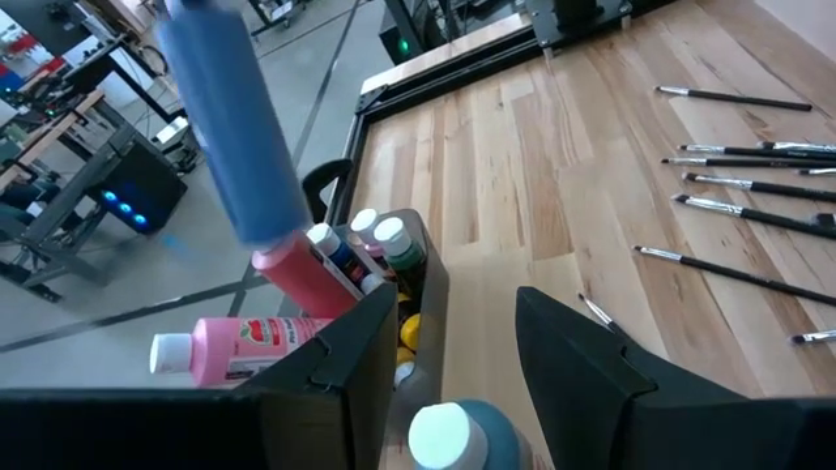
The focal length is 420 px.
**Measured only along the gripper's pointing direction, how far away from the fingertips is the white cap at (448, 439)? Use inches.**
1.3 inches ahead.

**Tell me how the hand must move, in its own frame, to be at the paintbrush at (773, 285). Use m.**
The fingertips will meet the paintbrush at (773, 285) after a gripper-frame move of 0.237 meters right, 0.076 meters down and 0.169 meters forward.

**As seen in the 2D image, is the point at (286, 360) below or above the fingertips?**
In the 2D image, the point at (286, 360) is below the fingertips.

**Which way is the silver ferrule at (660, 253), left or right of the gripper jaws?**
right

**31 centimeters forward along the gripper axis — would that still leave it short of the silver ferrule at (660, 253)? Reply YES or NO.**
NO

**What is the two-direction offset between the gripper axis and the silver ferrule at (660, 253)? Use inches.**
In the end effector's frame, pointing the fingers straight at the silver ferrule at (660, 253) calls for a shift of 7.3 inches right and 2.9 inches down.

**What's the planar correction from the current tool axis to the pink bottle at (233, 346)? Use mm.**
Aligning the claw with the pink bottle at (233, 346) in the end effector's frame takes 145 millimeters left and 120 millimeters down.

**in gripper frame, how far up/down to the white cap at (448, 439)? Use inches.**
The up/down move of the end effector in its own frame that lines it up with the white cap at (448, 439) is 2.9 inches down.

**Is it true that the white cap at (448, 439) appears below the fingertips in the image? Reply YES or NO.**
YES.

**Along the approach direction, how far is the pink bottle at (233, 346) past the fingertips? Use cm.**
Approximately 16.0 centimeters.

